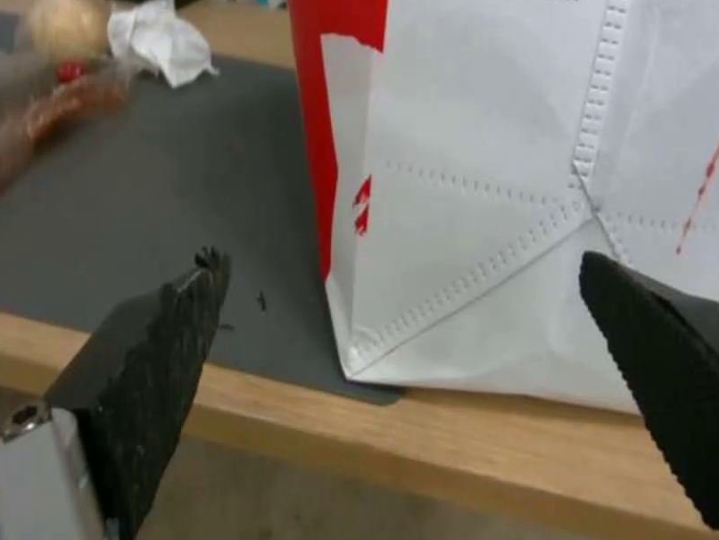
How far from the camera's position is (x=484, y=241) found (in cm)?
20.4

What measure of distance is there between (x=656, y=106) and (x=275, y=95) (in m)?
0.41

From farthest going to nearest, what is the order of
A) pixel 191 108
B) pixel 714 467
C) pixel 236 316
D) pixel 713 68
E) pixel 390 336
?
pixel 191 108 → pixel 236 316 → pixel 390 336 → pixel 713 68 → pixel 714 467

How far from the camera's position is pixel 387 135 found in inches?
7.77

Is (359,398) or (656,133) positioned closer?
(656,133)

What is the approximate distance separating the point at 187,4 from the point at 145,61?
1.009 feet

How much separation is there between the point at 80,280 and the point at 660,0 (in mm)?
337

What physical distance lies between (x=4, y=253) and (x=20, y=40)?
310 mm

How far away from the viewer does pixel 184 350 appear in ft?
0.33

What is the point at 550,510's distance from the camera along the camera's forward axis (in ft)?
0.72

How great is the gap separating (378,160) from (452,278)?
0.187 ft

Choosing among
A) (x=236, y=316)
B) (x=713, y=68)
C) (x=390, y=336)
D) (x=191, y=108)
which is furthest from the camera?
(x=191, y=108)

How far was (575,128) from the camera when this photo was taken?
0.18m

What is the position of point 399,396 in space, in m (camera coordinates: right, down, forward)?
(0.022, 0.053, 0.244)

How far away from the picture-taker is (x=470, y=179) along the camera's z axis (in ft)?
0.64

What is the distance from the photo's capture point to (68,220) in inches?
12.97

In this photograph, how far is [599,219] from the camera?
19.2 cm

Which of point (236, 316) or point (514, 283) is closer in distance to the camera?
point (514, 283)

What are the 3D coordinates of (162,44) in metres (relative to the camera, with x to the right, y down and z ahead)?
(-0.224, -0.193, 0.500)

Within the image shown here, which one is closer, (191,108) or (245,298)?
(245,298)

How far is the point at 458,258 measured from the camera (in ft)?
0.69

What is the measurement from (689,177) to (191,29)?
524mm

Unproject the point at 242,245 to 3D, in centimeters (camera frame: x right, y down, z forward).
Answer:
(-8.6, -1.3, 32.1)
